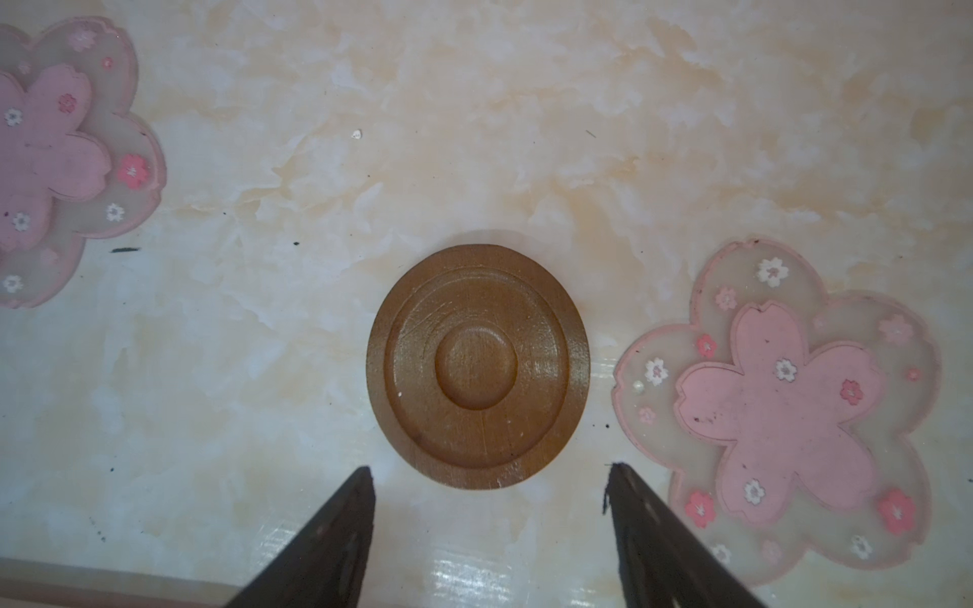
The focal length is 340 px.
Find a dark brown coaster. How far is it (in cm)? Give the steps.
Position in the image: (475, 364)
Edge pixels: (366, 366), (589, 366)
Size in the image = 589 - 366 = 223 px
Real size ≈ 10.8 cm
Depth = focal length * real size / size in the image = 340 * 10.8 / 223 = 16.5 cm
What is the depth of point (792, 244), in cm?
17.4
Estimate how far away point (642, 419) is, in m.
0.168
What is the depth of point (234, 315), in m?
0.178
